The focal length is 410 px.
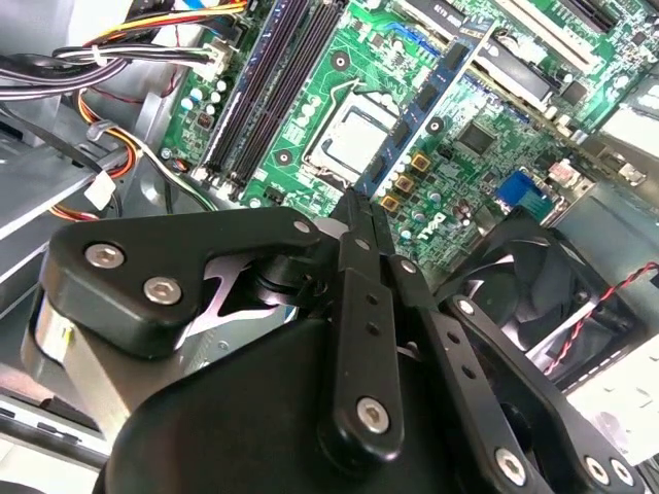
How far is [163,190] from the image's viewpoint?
12.52 inches

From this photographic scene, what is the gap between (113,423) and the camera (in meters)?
0.067

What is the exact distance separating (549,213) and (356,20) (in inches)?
6.79

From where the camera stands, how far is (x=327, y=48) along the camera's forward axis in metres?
0.253

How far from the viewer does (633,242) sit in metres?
0.199

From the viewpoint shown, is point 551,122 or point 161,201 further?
point 161,201

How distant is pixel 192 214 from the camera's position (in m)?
0.095

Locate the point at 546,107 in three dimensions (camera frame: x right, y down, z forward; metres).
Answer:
(0.108, -0.068, 0.200)

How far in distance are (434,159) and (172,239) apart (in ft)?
0.764

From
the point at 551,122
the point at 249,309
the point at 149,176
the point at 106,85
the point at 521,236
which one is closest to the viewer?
the point at 249,309

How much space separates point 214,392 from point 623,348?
171mm

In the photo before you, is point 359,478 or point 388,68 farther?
point 388,68

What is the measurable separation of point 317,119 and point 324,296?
0.198 metres

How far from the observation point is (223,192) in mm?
294

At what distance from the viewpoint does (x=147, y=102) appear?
0.921ft

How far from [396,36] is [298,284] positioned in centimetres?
19.9

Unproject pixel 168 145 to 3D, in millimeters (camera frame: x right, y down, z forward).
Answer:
(-114, -71, 290)

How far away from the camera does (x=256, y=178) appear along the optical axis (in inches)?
11.77

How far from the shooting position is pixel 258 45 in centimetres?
22.9

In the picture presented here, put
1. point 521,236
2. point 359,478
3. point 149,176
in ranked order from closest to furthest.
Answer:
point 359,478 → point 521,236 → point 149,176

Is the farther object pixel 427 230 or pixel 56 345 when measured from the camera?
pixel 427 230

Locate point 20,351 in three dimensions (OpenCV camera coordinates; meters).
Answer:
(-0.185, 0.064, 0.242)

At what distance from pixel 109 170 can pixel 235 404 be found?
25.0cm
